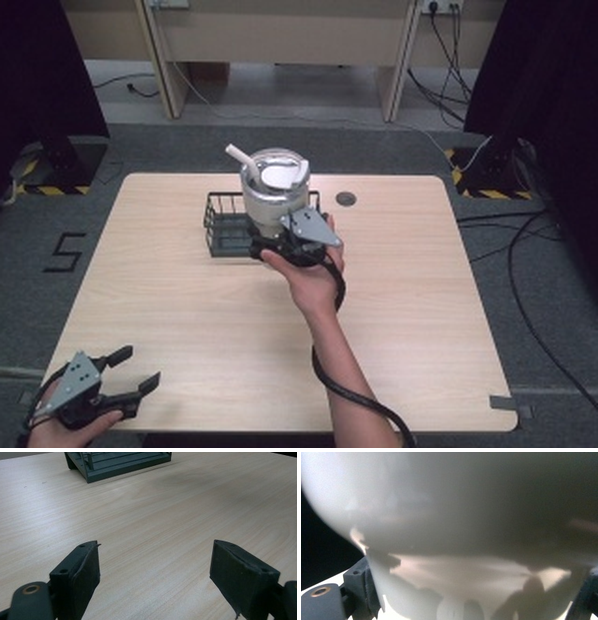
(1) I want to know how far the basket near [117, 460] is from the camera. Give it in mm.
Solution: 359 mm or so.
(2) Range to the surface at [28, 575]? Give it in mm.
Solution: About 160 mm.
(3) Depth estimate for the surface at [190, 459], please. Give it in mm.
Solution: It's about 464 mm away.
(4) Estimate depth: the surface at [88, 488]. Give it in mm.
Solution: Depth: 304 mm.
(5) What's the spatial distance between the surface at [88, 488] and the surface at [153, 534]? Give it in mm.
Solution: 168 mm
